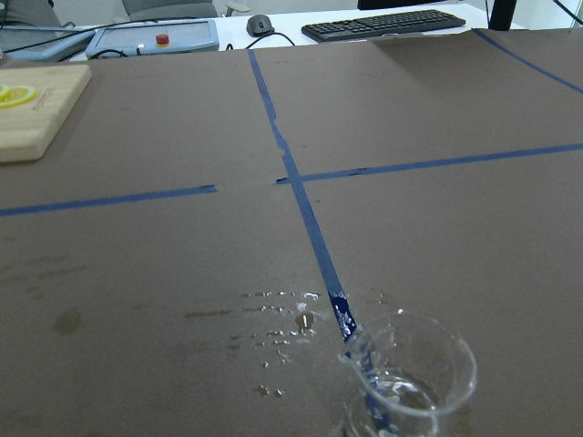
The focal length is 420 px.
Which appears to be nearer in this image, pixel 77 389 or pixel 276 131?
pixel 77 389

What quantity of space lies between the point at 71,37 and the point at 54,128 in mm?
707

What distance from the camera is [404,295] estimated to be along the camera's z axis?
10.77 inches

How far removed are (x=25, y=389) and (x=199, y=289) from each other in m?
0.108

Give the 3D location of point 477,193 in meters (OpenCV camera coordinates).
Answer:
(0.160, -0.020, 0.364)

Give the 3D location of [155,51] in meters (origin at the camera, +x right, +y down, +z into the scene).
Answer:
(-0.305, -0.368, 0.935)

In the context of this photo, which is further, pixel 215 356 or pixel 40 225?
pixel 40 225

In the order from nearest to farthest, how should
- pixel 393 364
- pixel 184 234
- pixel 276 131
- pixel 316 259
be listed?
1. pixel 393 364
2. pixel 316 259
3. pixel 184 234
4. pixel 276 131

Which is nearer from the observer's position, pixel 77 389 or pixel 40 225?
pixel 77 389

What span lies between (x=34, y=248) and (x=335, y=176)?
0.824ft

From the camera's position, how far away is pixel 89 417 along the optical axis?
0.211m

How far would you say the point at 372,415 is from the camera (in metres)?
0.211

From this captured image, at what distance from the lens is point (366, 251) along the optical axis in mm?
306

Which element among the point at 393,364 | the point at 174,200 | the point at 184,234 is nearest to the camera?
the point at 393,364

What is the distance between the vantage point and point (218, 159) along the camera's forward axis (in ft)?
1.351

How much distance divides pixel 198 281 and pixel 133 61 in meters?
0.493

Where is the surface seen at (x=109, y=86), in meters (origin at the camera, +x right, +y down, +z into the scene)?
(-0.247, -0.177, 0.569)

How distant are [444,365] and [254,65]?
20.61 inches

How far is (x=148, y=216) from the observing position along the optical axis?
0.342m

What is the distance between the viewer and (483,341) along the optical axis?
0.804 ft

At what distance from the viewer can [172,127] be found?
0.470m

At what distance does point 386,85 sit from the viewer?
1.850 feet

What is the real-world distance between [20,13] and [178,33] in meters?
0.648
